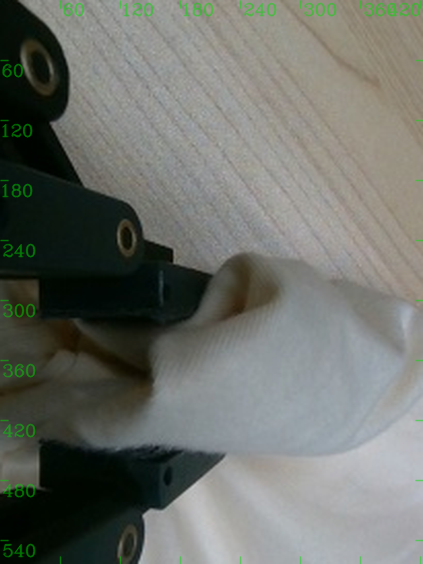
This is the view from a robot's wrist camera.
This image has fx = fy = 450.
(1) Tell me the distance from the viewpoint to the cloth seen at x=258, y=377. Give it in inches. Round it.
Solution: 3
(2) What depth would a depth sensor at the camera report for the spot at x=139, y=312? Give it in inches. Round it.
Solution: 3
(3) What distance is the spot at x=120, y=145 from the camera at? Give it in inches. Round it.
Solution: 4
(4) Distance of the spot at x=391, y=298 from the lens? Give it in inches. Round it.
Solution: 5
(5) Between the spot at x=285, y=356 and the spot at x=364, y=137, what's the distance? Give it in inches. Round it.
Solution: 3
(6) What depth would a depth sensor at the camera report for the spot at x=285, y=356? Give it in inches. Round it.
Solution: 3
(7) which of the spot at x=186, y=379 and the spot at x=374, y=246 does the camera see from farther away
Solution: spot at x=374, y=246
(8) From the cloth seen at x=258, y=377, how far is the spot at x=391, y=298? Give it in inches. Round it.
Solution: 3
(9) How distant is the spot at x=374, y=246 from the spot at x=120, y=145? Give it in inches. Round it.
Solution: 3
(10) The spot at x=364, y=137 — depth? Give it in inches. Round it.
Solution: 5
